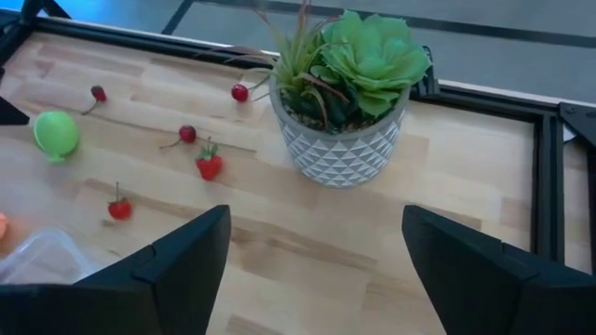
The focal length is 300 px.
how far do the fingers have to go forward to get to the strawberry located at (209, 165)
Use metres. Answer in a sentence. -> For the fingertips to be even with the strawberry located at (209, 165), the arm must advance 0.257 m.
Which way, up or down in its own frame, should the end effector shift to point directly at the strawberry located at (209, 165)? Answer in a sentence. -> For pointing at the strawberry located at (209, 165), the required vertical shift in the gripper's frame is down.
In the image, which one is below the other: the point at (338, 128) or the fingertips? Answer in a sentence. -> In the image, the fingertips are below the point at (338, 128).
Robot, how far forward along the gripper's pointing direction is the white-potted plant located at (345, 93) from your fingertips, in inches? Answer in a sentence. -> The gripper's remaining advance to be level with the white-potted plant located at (345, 93) is 6.2 in.
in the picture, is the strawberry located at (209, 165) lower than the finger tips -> No.
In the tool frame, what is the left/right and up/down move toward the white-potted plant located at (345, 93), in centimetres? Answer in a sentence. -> In the tool frame, pointing the fingers straight at the white-potted plant located at (345, 93) calls for a shift of 2.9 cm right and 2.4 cm up.
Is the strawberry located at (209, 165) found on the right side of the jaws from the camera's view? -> No
